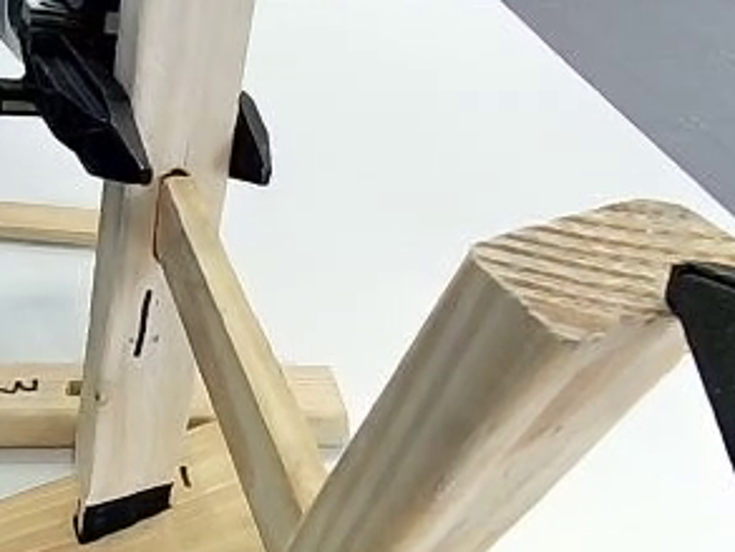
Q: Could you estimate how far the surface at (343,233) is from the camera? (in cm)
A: ~45.8 centimeters
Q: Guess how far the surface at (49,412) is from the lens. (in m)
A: ~0.310 meters
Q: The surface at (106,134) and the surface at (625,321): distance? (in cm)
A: ~16.7 centimeters
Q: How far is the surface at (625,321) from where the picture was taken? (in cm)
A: ~9.6 centimeters
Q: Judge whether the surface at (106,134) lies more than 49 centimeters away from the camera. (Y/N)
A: N
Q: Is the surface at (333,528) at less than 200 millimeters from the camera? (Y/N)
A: Y
